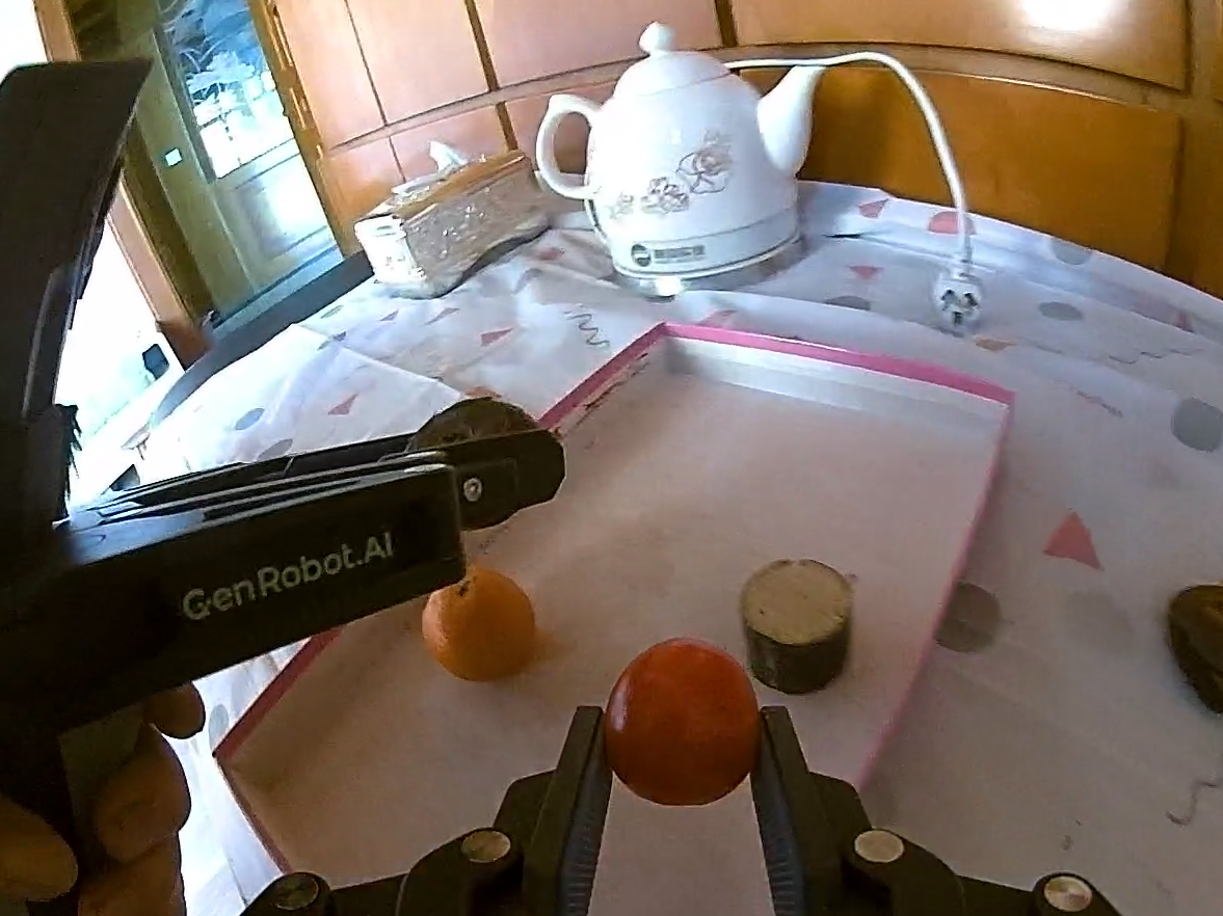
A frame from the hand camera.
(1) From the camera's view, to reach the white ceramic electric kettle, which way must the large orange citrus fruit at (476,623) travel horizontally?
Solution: right
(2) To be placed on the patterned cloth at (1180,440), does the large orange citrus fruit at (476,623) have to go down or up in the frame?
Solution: up
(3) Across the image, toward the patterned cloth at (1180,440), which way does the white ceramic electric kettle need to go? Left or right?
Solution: right
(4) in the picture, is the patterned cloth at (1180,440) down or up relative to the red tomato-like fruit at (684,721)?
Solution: up
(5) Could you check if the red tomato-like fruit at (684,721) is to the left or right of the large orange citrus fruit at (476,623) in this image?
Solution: right
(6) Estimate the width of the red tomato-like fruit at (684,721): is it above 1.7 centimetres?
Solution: Yep.
